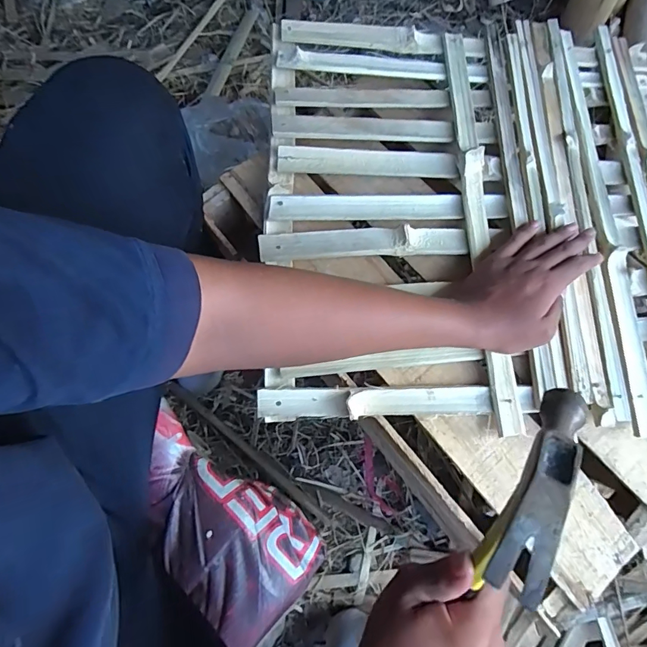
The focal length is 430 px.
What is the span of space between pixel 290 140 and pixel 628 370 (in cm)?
45.2

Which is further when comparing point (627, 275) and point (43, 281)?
point (627, 275)

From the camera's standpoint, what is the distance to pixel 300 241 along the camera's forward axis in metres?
0.48

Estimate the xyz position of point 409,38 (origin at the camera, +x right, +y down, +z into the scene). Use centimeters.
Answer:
(11.2, -37.1, 52.3)

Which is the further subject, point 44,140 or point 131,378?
point 44,140

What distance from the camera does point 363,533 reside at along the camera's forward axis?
746 millimetres

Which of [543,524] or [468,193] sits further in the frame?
[468,193]

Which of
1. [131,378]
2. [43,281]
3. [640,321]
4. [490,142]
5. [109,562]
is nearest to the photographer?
[43,281]

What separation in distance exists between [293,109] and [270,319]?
0.32 metres

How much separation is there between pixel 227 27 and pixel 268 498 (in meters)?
1.00

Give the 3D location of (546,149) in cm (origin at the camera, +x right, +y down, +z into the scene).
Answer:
(27.4, -21.4, 48.9)

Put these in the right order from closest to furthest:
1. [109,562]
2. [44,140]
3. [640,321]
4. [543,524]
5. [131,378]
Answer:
[543,524]
[131,378]
[109,562]
[44,140]
[640,321]

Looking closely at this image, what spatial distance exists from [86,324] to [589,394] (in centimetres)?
43.4

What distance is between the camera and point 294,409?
45.4 cm

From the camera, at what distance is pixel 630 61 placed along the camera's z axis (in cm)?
52.4

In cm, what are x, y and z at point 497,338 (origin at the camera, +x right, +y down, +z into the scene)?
(17.1, 1.3, 40.8)

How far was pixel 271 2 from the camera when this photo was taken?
990mm

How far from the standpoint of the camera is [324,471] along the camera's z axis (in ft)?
2.52

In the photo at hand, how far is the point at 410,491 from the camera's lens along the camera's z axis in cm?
75.0

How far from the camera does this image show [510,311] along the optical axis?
15.80 inches

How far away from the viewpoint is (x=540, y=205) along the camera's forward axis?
463 mm

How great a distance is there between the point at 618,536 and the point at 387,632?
26.0 centimetres

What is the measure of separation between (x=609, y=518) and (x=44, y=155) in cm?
61.8
